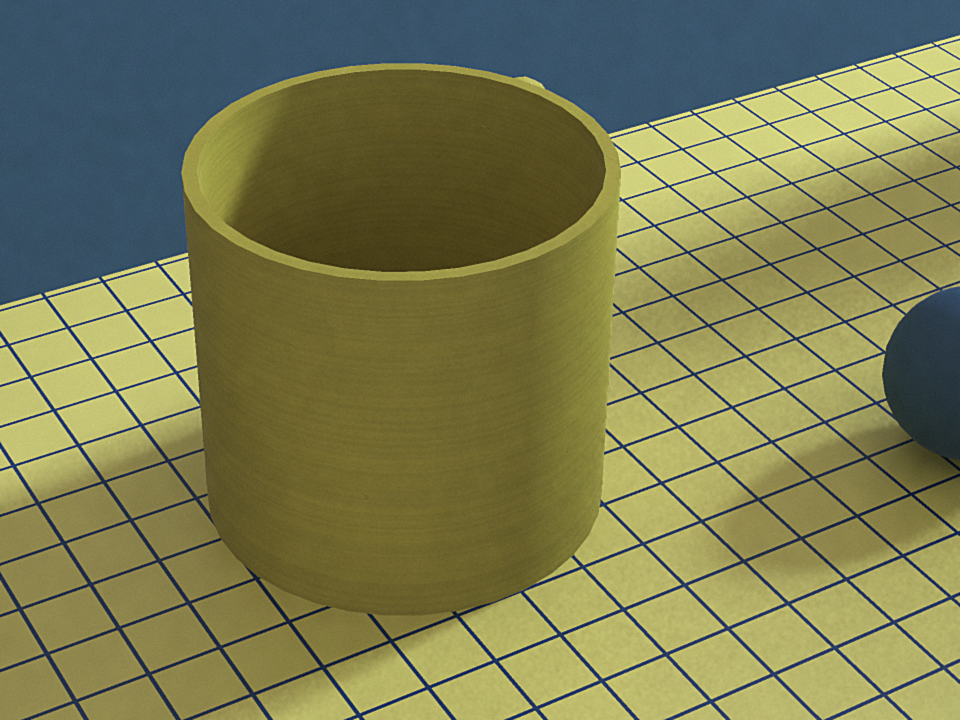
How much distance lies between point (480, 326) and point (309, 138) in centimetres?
8.4

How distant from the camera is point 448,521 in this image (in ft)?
1.347

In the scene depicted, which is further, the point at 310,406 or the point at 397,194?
the point at 397,194

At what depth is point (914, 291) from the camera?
1.729 ft

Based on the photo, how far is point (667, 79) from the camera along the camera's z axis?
1064 millimetres

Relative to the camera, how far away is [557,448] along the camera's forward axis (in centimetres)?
41.6

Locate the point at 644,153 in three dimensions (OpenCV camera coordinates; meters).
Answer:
(0.047, -0.059, 0.585)

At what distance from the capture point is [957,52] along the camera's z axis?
64.0 cm

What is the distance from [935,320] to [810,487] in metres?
0.046

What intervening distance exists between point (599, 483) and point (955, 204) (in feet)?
0.566

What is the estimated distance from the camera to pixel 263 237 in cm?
45.3

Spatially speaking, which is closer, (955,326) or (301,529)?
(301,529)

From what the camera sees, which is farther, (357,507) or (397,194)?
(397,194)

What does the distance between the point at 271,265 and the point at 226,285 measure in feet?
0.054

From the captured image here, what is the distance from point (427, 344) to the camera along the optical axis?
38.5cm

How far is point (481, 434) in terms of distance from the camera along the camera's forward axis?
15.77 inches

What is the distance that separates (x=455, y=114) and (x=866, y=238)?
14.8 centimetres

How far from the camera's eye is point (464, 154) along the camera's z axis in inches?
17.94

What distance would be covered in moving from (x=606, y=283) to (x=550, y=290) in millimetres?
24

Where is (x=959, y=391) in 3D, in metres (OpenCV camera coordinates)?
(0.104, 0.007, 0.445)

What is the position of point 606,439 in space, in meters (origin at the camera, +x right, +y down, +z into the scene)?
(0.029, 0.018, 0.474)
